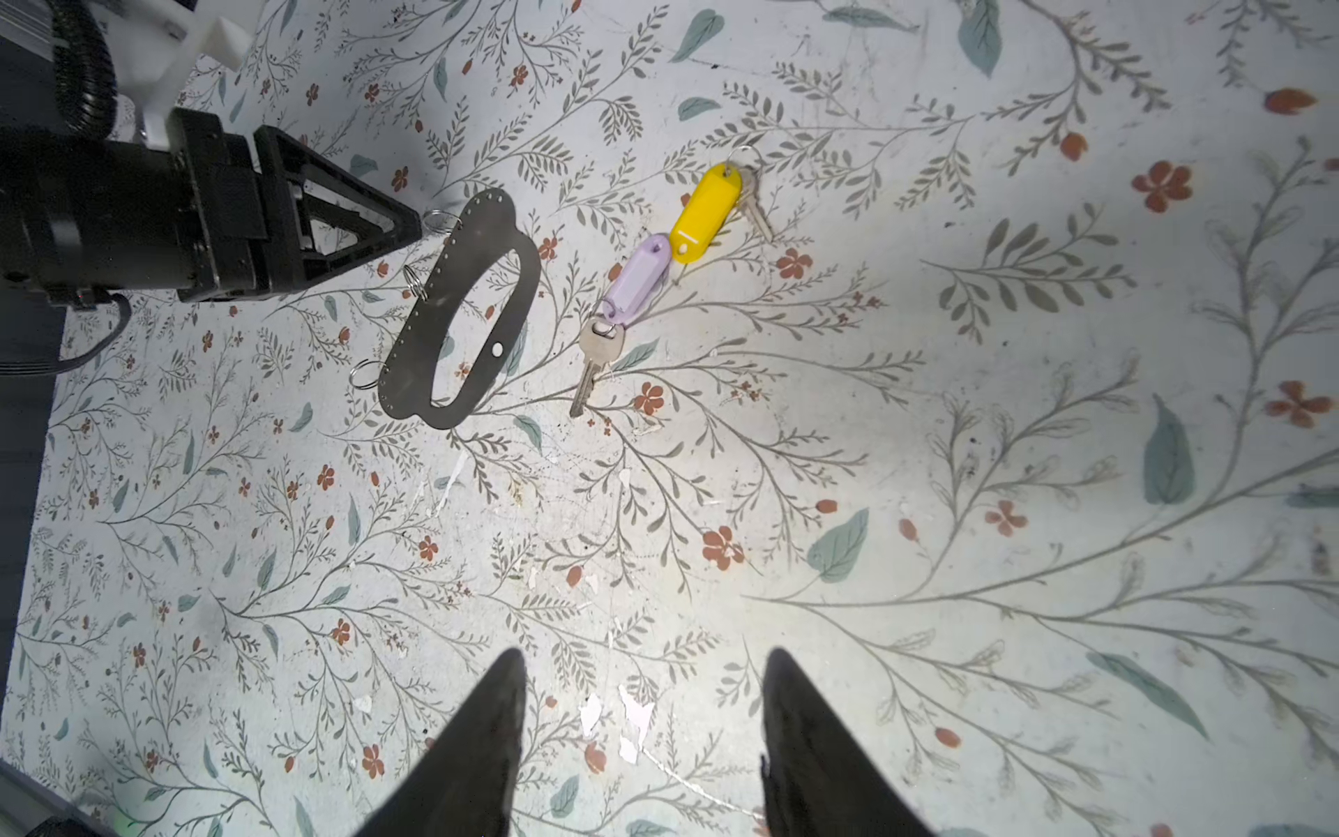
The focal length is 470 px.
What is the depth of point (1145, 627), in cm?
15.9
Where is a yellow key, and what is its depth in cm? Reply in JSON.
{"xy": [708, 207], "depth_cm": 22.9}
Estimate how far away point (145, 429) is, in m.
0.425
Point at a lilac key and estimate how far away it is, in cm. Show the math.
Location: (630, 291)
Edges: (610, 322), (667, 237)
Apparent size = sqrt((667 - 610)^2 + (322 - 237)^2) = 102 px
True size ≈ 5.0 cm
Depth = focal length * true size / apparent size = 470 * 5.0 / 102 = 23.0 cm
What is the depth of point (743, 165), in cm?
23.2
